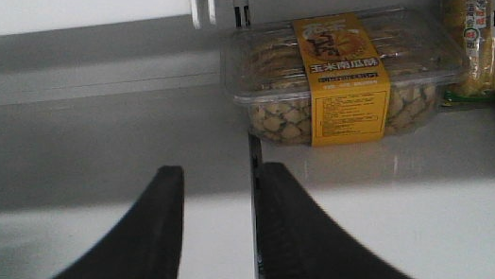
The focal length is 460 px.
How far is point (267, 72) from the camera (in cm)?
48.7
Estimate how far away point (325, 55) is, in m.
0.484
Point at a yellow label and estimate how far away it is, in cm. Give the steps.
Position in the image: (341, 73)
Edge pixels: (309, 84), (386, 72)
Size in pixels = sqrt((386 - 309)^2 + (84 - 72)^2) = 78 px
Real size: about 7.4 cm
Distance = focal length * real size / size in pixels = 460 * 7.4 / 78 = 43.6 cm
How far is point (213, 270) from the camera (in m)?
0.404
